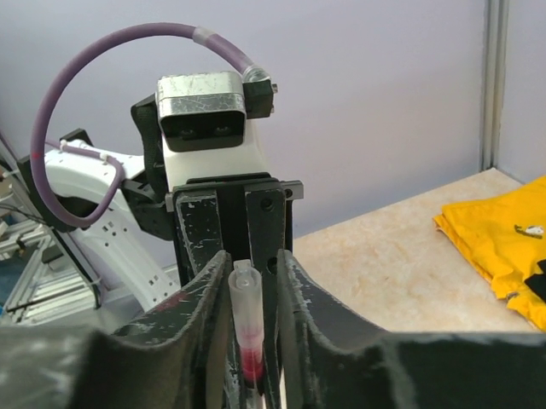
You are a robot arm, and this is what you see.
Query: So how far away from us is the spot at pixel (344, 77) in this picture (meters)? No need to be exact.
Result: 0.77 meters
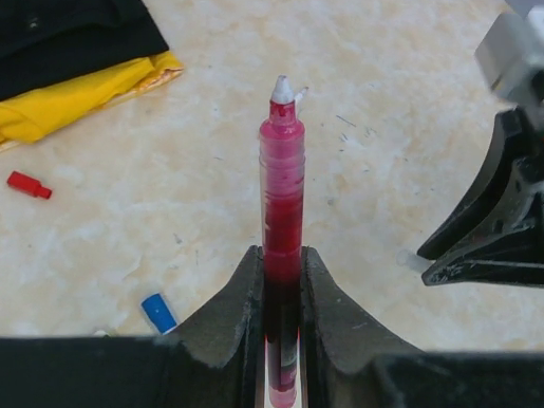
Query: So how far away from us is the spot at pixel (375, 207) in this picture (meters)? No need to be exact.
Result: 0.47 meters
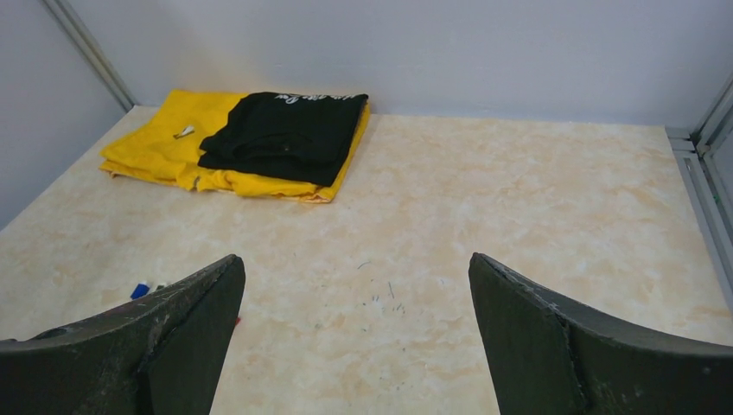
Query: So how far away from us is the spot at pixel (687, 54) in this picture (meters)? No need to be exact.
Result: 0.53 meters
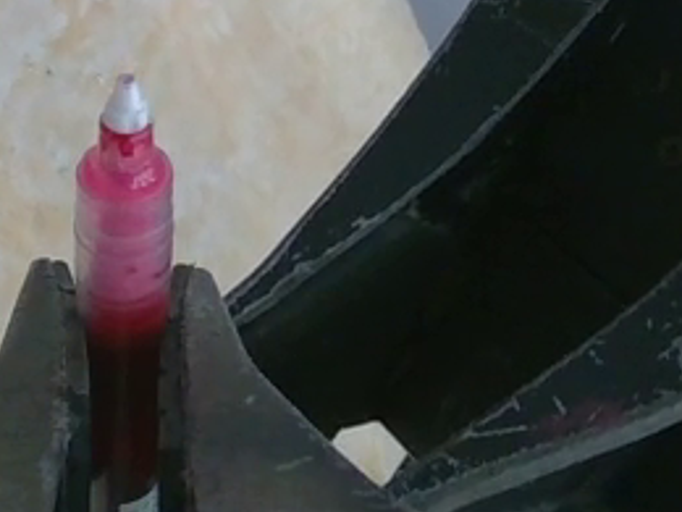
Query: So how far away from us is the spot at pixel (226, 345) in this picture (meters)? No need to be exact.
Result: 0.12 meters
